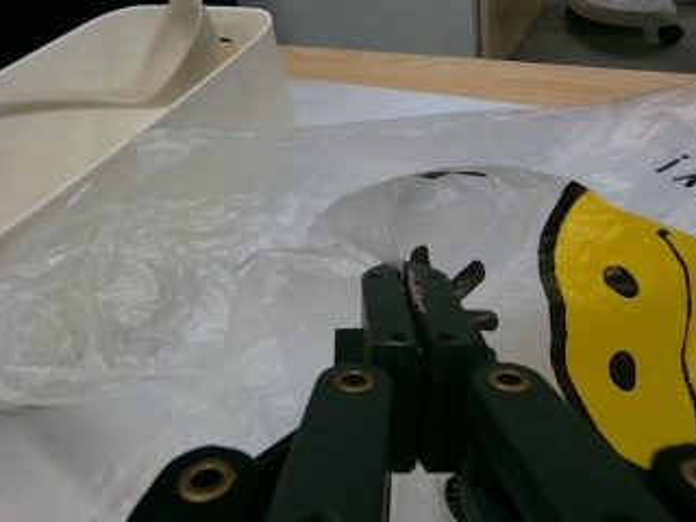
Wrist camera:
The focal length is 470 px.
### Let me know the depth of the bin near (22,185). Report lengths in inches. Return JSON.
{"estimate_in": 14.8}

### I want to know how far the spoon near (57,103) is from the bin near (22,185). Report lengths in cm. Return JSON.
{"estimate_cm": 7.2}

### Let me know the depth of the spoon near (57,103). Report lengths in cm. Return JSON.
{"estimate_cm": 38.0}

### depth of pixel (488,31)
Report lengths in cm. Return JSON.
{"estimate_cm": 136.0}

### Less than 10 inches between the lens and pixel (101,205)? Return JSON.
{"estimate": true}

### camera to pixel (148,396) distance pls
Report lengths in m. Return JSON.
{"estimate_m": 0.239}

